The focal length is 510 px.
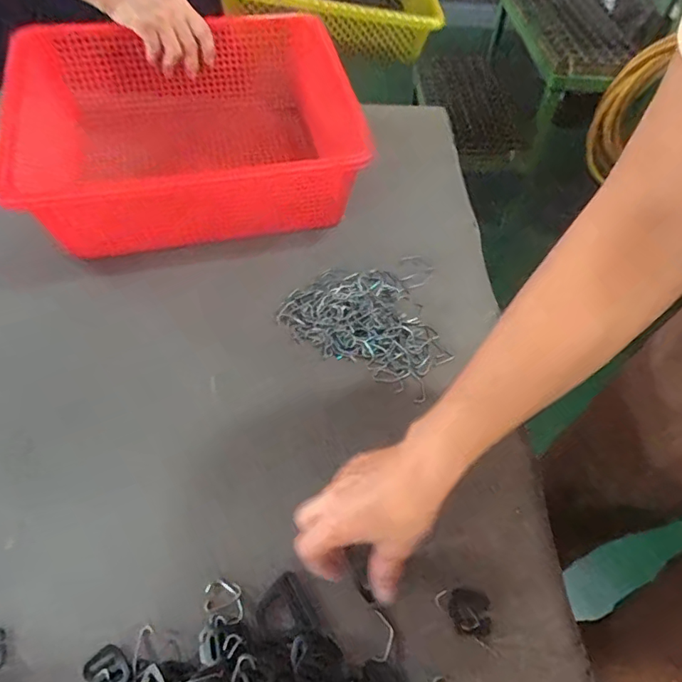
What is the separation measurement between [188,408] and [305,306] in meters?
0.165

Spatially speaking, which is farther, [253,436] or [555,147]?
[555,147]

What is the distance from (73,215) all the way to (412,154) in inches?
21.71

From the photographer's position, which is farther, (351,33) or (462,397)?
(351,33)

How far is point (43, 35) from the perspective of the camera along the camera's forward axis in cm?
60.8

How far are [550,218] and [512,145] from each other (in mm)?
236

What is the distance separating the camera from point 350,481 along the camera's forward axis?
0.361 m

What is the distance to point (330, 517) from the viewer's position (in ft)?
1.162

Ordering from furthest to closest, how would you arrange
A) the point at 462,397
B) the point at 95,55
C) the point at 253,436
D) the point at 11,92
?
the point at 95,55, the point at 11,92, the point at 253,436, the point at 462,397

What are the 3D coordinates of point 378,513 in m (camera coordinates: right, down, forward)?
(0.025, 0.113, 0.334)

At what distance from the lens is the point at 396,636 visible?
1.232ft

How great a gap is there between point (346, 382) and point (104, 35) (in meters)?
0.529

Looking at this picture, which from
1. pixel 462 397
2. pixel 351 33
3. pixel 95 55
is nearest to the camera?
pixel 462 397

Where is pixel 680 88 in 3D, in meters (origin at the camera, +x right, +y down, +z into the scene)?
(0.173, -0.128, 0.253)

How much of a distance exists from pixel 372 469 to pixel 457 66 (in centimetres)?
167.3

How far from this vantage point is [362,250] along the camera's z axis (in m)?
0.832

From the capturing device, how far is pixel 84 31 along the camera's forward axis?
2.044 ft

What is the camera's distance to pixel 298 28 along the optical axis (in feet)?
2.203

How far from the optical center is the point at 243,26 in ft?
2.201

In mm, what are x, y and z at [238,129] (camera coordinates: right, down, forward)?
(-145, -301, 732)

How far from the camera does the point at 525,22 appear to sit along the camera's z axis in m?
1.298

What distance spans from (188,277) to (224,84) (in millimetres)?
298

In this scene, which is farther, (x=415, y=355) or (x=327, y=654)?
(x=415, y=355)
